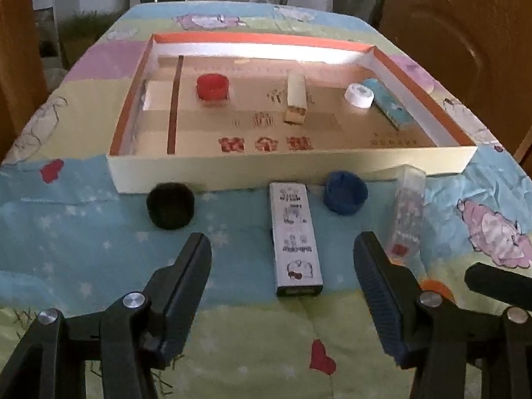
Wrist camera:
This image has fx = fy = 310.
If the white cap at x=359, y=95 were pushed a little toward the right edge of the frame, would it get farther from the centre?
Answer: yes
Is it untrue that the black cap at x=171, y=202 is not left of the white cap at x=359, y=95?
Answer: yes
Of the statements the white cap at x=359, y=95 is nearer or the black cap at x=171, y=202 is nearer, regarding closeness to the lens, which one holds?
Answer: the black cap is nearer
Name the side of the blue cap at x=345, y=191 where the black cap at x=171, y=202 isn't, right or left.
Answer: right
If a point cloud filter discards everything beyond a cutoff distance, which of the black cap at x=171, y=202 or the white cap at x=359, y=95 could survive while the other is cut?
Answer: the black cap
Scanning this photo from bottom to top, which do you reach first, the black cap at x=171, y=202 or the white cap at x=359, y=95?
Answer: the black cap
